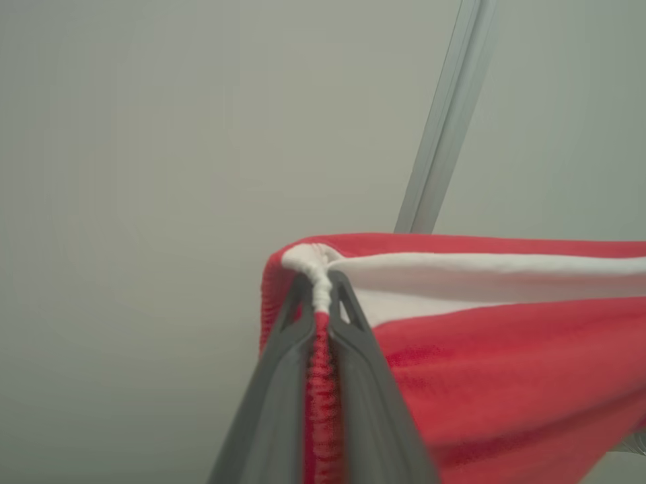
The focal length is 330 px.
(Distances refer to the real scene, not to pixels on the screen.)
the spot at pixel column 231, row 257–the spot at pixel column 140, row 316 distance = 5 in.
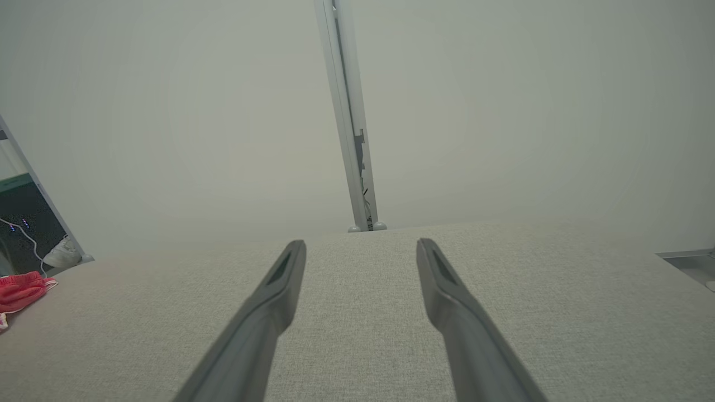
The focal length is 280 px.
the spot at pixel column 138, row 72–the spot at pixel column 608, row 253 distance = 40 in.
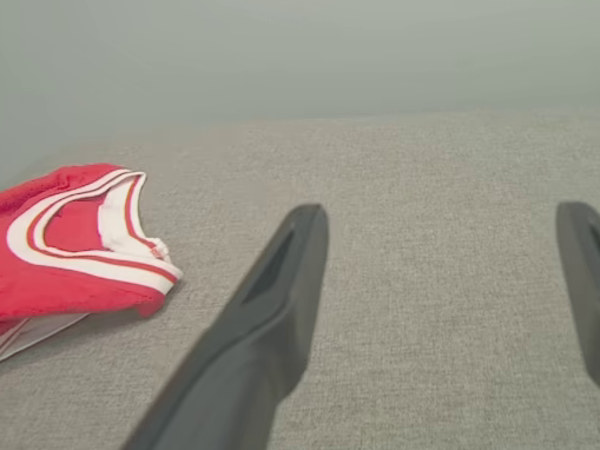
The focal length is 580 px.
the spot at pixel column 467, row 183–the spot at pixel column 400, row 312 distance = 5 in.
